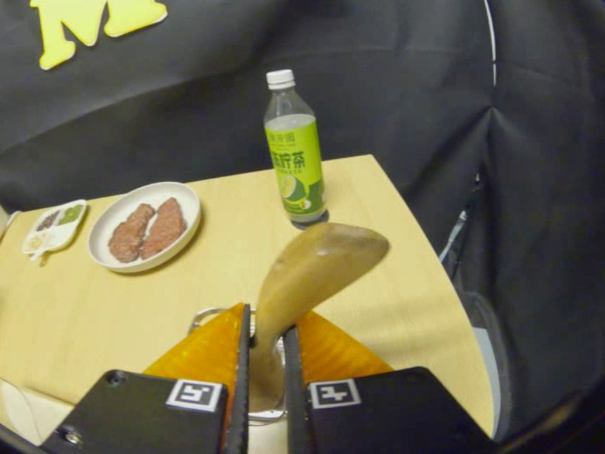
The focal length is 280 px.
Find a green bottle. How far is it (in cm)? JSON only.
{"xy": [290, 118], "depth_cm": 30.0}
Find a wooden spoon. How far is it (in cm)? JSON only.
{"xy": [349, 257], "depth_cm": 8.2}
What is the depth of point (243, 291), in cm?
30.2
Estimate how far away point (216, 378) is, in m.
0.07
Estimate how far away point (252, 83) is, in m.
0.55
